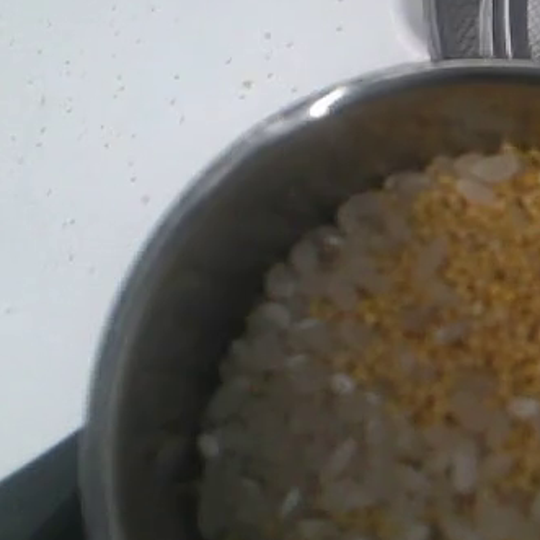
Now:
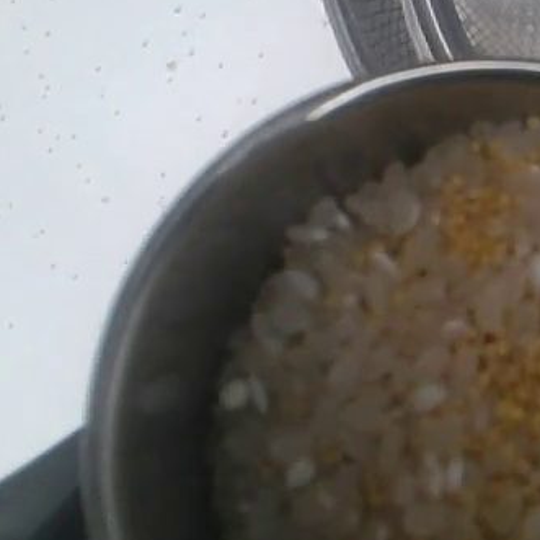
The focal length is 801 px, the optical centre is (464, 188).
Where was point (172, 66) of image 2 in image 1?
[248, 84]
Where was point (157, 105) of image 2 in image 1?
[223, 118]
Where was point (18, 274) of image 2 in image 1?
[34, 264]
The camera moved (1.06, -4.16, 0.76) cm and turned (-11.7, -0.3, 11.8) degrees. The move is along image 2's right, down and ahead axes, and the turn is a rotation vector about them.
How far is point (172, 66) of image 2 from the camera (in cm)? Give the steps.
Match in image 1: (248, 84)
Lens distortion: small
Without the rotation = (248, 84) rotated by (11.7, 0.3, -11.8) degrees = (209, -39)
Shift in y = -39 - 66 = -105 px
Pixels from centre = -39 - 188 = -227 px
Depth = (focal length * move down - pixels from centre * move ahead) / shift = (801 * (-4.16) - (-227) * 0.76) / (-105) = (-3332.16 - (-172.52)) / (-105) = -3159.64 / (-105) = 30.1 cm
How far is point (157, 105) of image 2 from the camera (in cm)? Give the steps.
Match in image 1: (223, 118)
Lens distortion: small
Without the rotation = (223, 118) rotated by (11.7, 0.3, -11.8) degrees = (193, 2)
Shift in y = 2 - 105 = -103 px
Pixels from centre = 2 - 188 = -186 px
Depth = (focal length * move down - pixels from centre * move ahead) / shift = (801 * (-4.16) - (-186) * 0.76) / (-103) = (-3332.16 - (-141.36)) / (-103) = -3190.8 / (-103) = 31.0 cm
